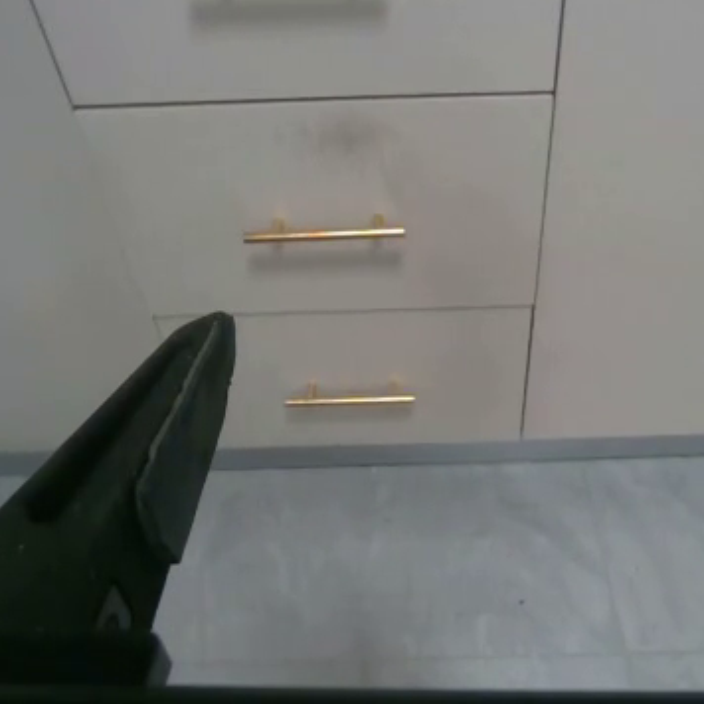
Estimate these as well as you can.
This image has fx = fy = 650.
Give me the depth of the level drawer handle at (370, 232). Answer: Measured from the camera, the level drawer handle at (370, 232) is 63.1 cm away.
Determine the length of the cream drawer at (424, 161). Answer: End to end, the cream drawer at (424, 161) spans about 39.9 cm.
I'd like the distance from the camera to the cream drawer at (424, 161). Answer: The cream drawer at (424, 161) has a depth from the camera of 59.1 cm.
